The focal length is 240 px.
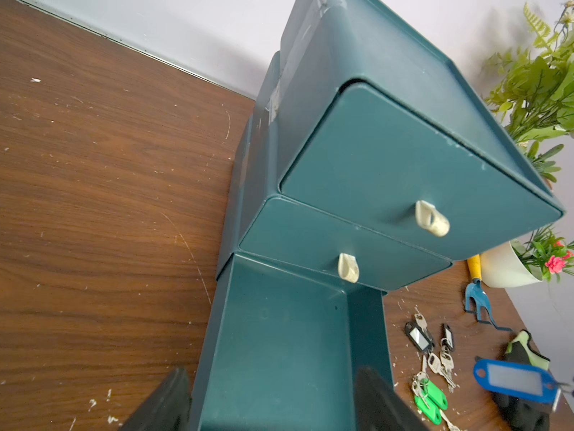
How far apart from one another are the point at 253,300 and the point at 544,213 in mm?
246

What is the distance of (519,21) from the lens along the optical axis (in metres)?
0.480

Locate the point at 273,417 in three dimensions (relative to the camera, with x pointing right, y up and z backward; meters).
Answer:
(-0.013, -0.177, -0.213)

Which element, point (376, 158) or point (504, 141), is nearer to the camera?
point (376, 158)

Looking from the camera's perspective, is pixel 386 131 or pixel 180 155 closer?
pixel 386 131

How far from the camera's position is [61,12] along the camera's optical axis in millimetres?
366

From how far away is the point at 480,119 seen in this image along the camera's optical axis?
22.0 centimetres

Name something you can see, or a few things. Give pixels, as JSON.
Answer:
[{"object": "blue-tagged keys", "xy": [514, 381]}]

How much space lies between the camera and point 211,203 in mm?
314

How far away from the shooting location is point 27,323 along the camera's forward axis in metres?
0.168

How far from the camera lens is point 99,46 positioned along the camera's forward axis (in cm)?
36.8

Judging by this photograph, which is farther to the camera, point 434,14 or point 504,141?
point 434,14

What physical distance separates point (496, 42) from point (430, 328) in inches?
20.09

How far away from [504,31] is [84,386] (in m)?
0.769

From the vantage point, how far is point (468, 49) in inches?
19.96

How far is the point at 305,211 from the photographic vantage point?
0.169m

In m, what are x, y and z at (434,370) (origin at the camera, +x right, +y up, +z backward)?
(0.220, -0.216, -0.359)

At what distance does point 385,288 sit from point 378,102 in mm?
199
